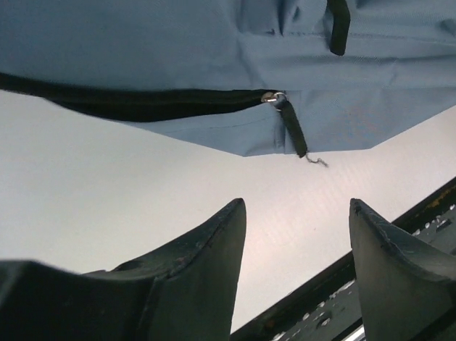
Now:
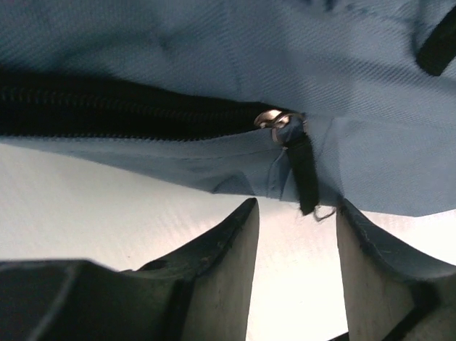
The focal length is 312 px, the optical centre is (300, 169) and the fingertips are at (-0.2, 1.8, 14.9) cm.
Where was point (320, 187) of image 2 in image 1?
[306, 139]
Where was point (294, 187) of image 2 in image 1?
[291, 143]
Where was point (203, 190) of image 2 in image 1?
[238, 155]
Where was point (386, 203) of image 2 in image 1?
[350, 142]
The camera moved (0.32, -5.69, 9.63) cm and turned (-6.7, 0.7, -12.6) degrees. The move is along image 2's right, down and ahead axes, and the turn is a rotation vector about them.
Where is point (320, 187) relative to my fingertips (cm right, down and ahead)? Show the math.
Same point in image 1: (306, 139)
Lens distortion: small
Corrected for the turn = (306, 139) rotated by (6.7, -0.7, 12.6) degrees = (313, 104)
Disparity in y = 104 - 187 = -83 px
Pixels from centre = 104 - 169 = -65 px
Depth = (focal length * move down - pixels from centre * move ahead) / disparity = (312 * (-5.69) - (-65) * 9.63) / (-83) = (-1775.28 - (-625.95)) / (-83) = -1149.33 / (-83) = 13.8 cm
Right of the camera = (x - centre x) * depth / focal length = (320 - 300) * 13.8 / 312 = 0.9 cm
Down from the camera = (y - centre y) * depth / focal length = (187 - 169) * 13.8 / 312 = 0.8 cm
From the fingertips = (right, down, depth) - fingertips = (0.9, 0.8, 13.8) - (-0.2, 1.8, 14.9) = (1.1, -1.0, -1.1) cm
Between the fingers? maybe
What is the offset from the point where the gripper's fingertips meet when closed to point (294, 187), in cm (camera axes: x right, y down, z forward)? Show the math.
Same point in image 1: (291, 143)
Lens distortion: small
Corrected for the turn = (291, 143) rotated by (6.7, -0.7, 12.6) degrees = (297, 104)
Disparity in y = 104 - 187 = -83 px
Pixels from centre = 104 - 169 = -65 px
Depth = (focal length * move down - pixels from centre * move ahead) / disparity = (312 * (-5.69) - (-65) * 9.63) / (-83) = (-1775.28 - (-625.95)) / (-83) = -1149.33 / (-83) = 13.8 cm
Right of the camera = (x - centre x) * depth / focal length = (294 - 300) * 13.8 / 312 = -0.3 cm
Down from the camera = (y - centre y) * depth / focal length = (187 - 169) * 13.8 / 312 = 0.8 cm
From the fingertips = (right, down, depth) - fingertips = (-0.3, 0.8, 13.8) - (-0.2, 1.8, 14.9) = (-0.1, -1.0, -1.1) cm
Between the fingers? maybe
